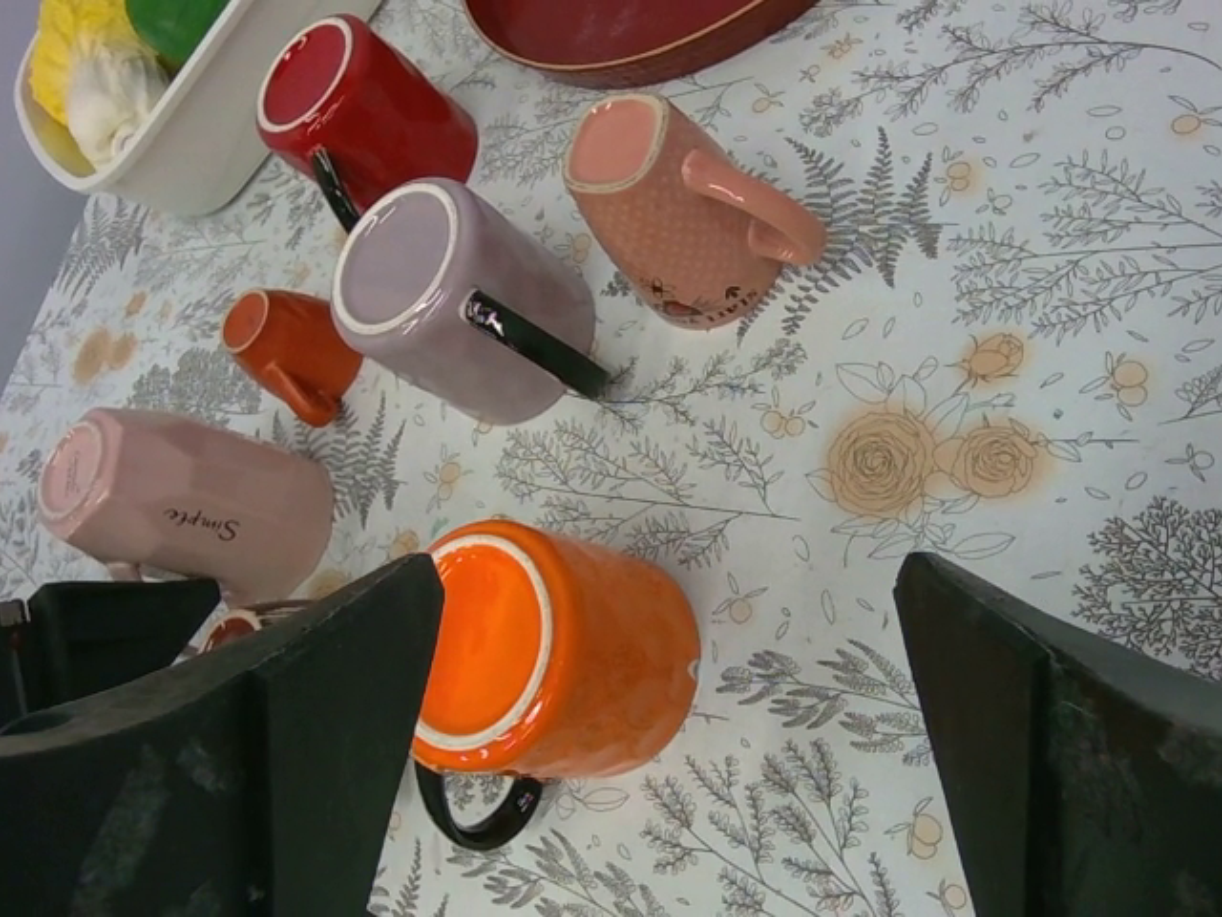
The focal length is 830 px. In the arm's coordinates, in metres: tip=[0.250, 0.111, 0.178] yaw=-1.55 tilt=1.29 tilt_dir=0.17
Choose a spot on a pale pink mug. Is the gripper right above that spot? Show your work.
Pale pink mug: pixel (178, 497)
Going straight down, the gripper lands at: (896, 677)
Error right in the image ≈ -0.296 m
Error up in the image ≈ 0.090 m
Image right, in the arm's axes = (cos(yaw), sin(yaw)) = (cos(-1.55), sin(-1.55)) = (0.021, -1.000)
Image up, in the arm's axes = (-sin(yaw), cos(yaw)) = (1.000, 0.021)
Move = error right × image right + error up × image up = -0.296 × (0.021, -1.000) + 0.090 × (1.000, 0.021) = (0.084, 0.298) m
Target = tip + move = (0.250, 0.111) + (0.084, 0.298) = (0.334, 0.409) m
Distance to move = √(0.084² + 0.298²) = 0.310 m
Lined up (within 0.02 m)? 0.310 ≥ 0.02, so no
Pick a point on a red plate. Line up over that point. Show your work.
Red plate: pixel (600, 42)
Going straight down, the gripper lands at: (896, 677)
Error right in the image ≈ -0.119 m
Error up in the image ≈ 0.343 m
Image right, in the arm's axes = (cos(yaw), sin(yaw)) = (cos(-1.55), sin(-1.55)) = (0.021, -1.000)
Image up, in the arm's axes = (-sin(yaw), cos(yaw)) = (1.000, 0.021)
Move = error right × image right + error up × image up = -0.119 × (0.021, -1.000) + 0.343 × (1.000, 0.021) = (0.341, 0.126) m
Target = tip + move = (0.250, 0.111) + (0.341, 0.126) = (0.591, 0.237) m
Distance to move = √(0.341² + 0.126²) = 0.364 m
Lined up already (within 0.02 m)? 0.364 ≥ 0.02, so no
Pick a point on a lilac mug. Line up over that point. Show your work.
Lilac mug: pixel (464, 310)
Going straight down, the gripper lands at: (896, 677)
Error right in the image ≈ -0.132 m
Error up in the image ≈ 0.140 m
Image right, in the arm's axes = (cos(yaw), sin(yaw)) = (cos(-1.55), sin(-1.55)) = (0.021, -1.000)
Image up, in the arm's axes = (-sin(yaw), cos(yaw)) = (1.000, 0.021)
Move = error right × image right + error up × image up = -0.132 × (0.021, -1.000) + 0.140 × (1.000, 0.021) = (0.137, 0.135) m
Target = tip + move = (0.250, 0.111) + (0.137, 0.135) = (0.387, 0.246) m
Distance to move = √(0.137² + 0.135²) = 0.192 m
Lined up already (within 0.02 m)? 0.192 ≥ 0.02, so no
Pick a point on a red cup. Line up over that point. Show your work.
Red cup: pixel (363, 125)
Going straight down, the gripper lands at: (896, 677)
Error right in the image ≈ -0.220 m
Error up in the image ≈ 0.280 m
Image right, in the arm's axes = (cos(yaw), sin(yaw)) = (cos(-1.55), sin(-1.55)) = (0.021, -1.000)
Image up, in the arm's axes = (-sin(yaw), cos(yaw)) = (1.000, 0.021)
Move = error right × image right + error up × image up = -0.220 × (0.021, -1.000) + 0.280 × (1.000, 0.021) = (0.275, 0.226) m
Target = tip + move = (0.250, 0.111) + (0.275, 0.226) = (0.525, 0.337) m
Distance to move = √(0.275² + 0.226²) = 0.356 m
Lined up already (within 0.02 m)? 0.356 ≥ 0.02, so no
